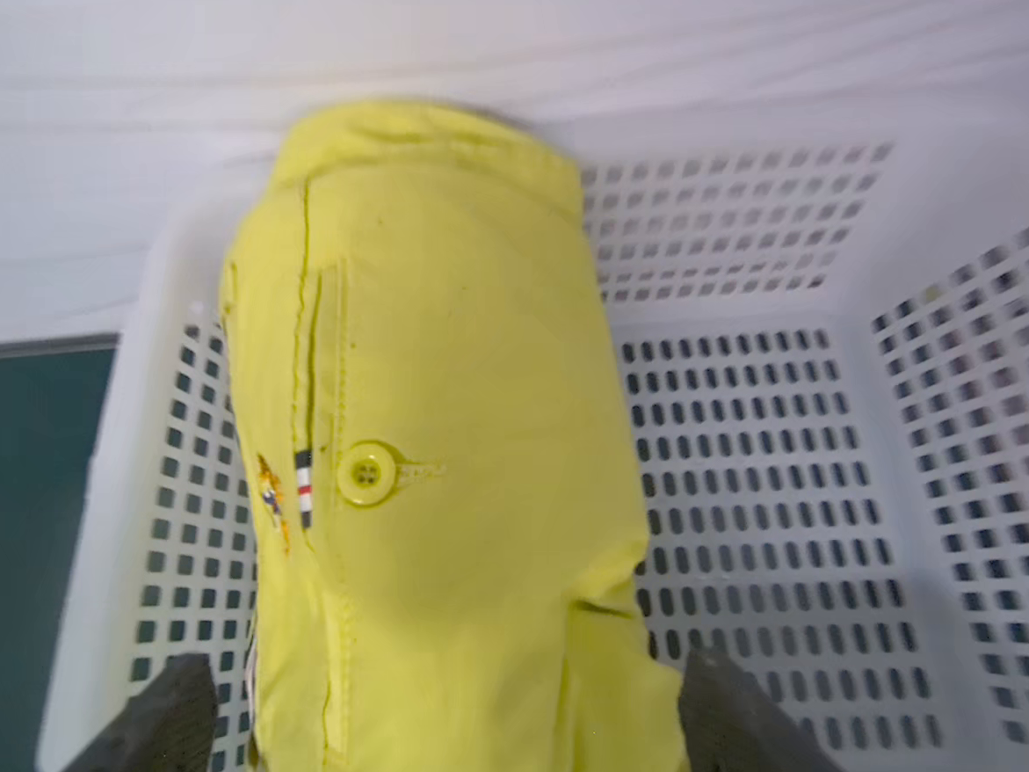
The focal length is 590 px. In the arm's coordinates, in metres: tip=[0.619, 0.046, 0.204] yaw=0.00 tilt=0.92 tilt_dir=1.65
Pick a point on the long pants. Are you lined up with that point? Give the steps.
Long pants: pixel (444, 474)
Spot straight below the gripper: (457, 686)
Gap right in the image: about -0.002 m
Gap up in the image: about 0.047 m
Image right, in the arm's axes = (cos(yaw), sin(yaw)) = (cos(0.00), sin(0.00)) = (1.000, 0.000)
Image up, in the arm's axes = (-sin(yaw), cos(yaw)) = (0.000, 1.000)
Move = gap right * image right + gap up * image up = -0.002 * (1.000, 0.000) + 0.047 * (0.000, 1.000) = (-0.002, 0.047) m
Target = tip + move = (0.619, 0.046) + (-0.002, 0.047) = (0.617, 0.093) m
Distance to move = sqrt((-0.002)^2 + 0.047^2) = 0.047 m
Lined up (within 0.02 m)? 0.047 >= 0.02, so no
